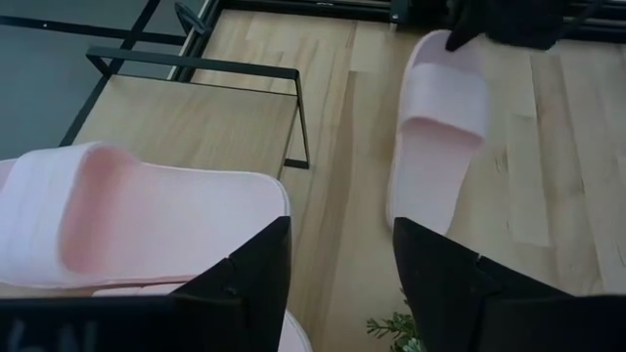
**Question:** I need to line up with the strap seen at column 35, row 194. How far sideways in inches?
**Answer:** left by 7.9

